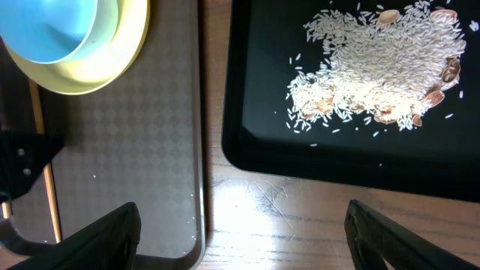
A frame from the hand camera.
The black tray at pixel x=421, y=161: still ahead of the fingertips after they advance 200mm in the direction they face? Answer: No
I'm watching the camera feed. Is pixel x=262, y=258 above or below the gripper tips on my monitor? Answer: In the frame, pixel x=262, y=258 is below the gripper tips.
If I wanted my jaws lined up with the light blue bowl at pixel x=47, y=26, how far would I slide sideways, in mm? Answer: Maybe 215mm left.
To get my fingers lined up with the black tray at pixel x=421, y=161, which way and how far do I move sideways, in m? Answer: Around 0.170m right.
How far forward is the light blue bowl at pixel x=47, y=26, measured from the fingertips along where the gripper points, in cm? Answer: Approx. 22.3cm.
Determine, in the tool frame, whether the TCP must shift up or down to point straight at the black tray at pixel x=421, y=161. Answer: The gripper should go down.
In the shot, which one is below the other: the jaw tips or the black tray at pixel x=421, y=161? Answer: In the shot, the jaw tips are below the black tray at pixel x=421, y=161.
